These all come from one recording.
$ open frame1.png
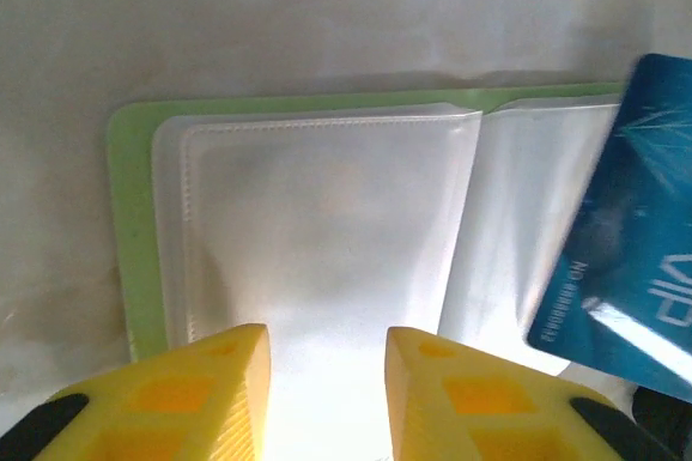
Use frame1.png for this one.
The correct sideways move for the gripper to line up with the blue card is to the right.
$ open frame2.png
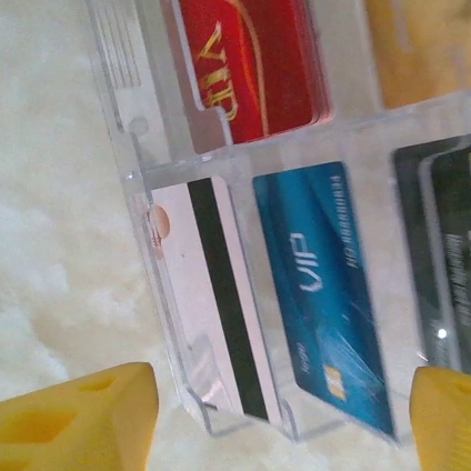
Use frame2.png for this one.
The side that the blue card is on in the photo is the right.
